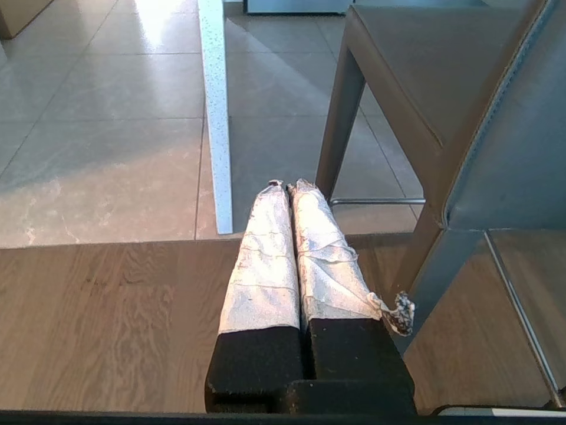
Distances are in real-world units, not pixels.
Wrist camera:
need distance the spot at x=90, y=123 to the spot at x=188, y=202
60.1 cm
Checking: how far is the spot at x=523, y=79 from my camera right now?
23.5 cm
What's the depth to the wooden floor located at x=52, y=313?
82.4 cm
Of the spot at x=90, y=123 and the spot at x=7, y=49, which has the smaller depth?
the spot at x=90, y=123
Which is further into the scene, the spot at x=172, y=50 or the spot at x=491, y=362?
the spot at x=172, y=50
